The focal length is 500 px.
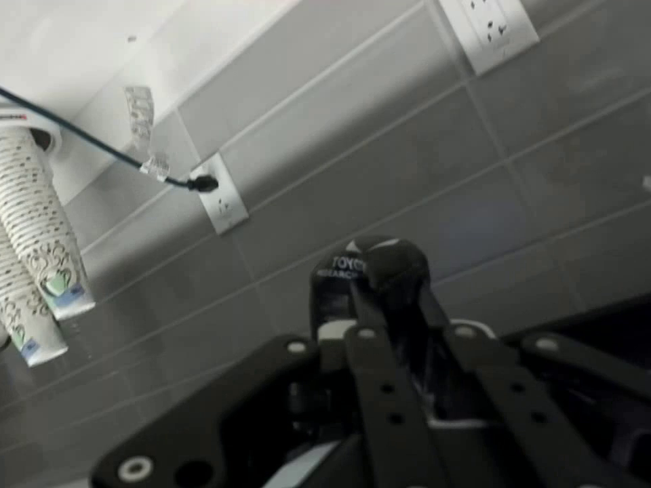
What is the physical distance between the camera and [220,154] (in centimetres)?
73.6

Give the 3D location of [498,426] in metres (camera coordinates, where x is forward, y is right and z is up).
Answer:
(0.093, 0.031, -0.033)

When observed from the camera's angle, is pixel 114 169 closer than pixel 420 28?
No

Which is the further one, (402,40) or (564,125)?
(402,40)

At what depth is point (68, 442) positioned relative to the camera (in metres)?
1.077

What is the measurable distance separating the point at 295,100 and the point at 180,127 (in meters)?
0.210

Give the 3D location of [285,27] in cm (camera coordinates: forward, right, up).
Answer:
(65.6, -5.4, 28.6)

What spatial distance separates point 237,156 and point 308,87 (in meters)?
0.148

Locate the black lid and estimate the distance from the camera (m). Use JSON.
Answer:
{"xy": [380, 272], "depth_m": 0.159}

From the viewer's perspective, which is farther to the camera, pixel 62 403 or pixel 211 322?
pixel 62 403

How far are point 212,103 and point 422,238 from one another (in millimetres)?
366

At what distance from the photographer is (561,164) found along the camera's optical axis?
0.535m

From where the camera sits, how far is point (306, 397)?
0.395ft

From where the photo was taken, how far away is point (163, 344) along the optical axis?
2.839 feet

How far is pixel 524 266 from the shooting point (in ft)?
1.874

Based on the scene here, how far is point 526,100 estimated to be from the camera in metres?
0.539

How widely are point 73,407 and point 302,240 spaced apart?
0.711 meters

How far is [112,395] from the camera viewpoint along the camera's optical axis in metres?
0.963
